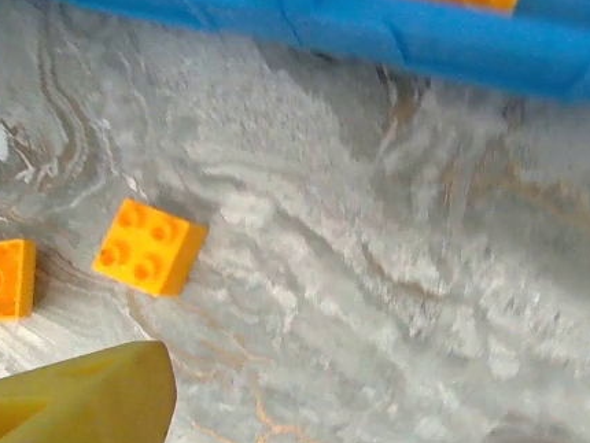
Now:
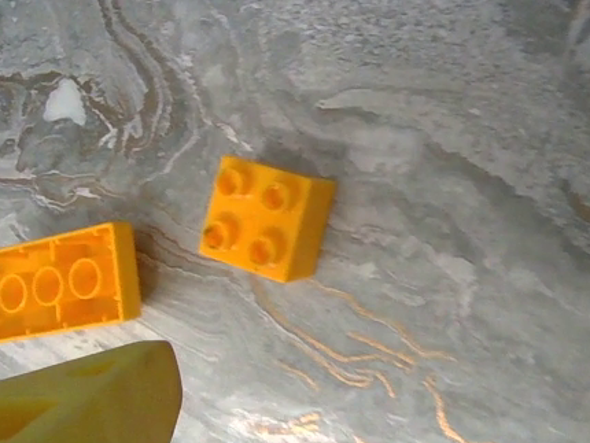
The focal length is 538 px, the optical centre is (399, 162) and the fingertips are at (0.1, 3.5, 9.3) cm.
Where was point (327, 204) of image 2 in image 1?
[199, 243]
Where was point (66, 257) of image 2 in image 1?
out of view
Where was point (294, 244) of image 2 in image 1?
[169, 268]
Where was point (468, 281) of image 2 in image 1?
[292, 307]
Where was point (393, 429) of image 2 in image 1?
[221, 415]
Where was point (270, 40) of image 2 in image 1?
[175, 119]
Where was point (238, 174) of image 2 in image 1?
[135, 212]
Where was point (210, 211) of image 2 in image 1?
[107, 238]
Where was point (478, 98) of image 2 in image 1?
[316, 181]
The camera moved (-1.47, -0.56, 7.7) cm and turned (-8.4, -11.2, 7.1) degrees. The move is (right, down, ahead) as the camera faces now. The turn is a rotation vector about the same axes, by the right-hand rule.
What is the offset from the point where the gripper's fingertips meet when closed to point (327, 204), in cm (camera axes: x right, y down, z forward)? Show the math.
Same point in image 1: (199, 243)
Lens distortion: small
Corrected for the turn = (199, 243) rotated by (8.4, 11.2, -7.1) degrees = (320, 178)
Parallax in y = 178 - 204 = -26 px
Pixels from centre = 178 - 162 = 16 px
Depth = (focal length * move down - pixels from centre * move ahead) / parallax = (538 * (-0.56) - 16 * 7.7) / (-26) = (-301.28 - 123.2) / (-26) = -424.48 / (-26) = 16.3 cm
Right of the camera = (x - centre x) * depth / focal length = (327 - 399) * 16.3 / 538 = -2.2 cm
Down from the camera = (y - centre y) * depth / focal length = (204 - 162) * 16.3 / 538 = 1.3 cm
From the fingertips = (right, down, depth) - fingertips = (-2.2, 1.3, 16.3) - (0.1, 3.5, 9.3) = (-2.3, -2.2, 7.0) cm
Would closing now pinch that exact spot? no
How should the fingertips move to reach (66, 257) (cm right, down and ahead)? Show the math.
Same point in image 1: out of view, so can't triangulate
Estimated depth: about 17.8 cm
Right of the camera: about -11.2 cm
Down from the camera: about 3.2 cm
From the fingertips = (right, down, depth) - fingertips = (-11.2, 3.2, 17.8) - (0.1, 3.5, 9.3) = (-11.3, -0.3, 8.5) cm
Would closing now pinch that exact spot? no
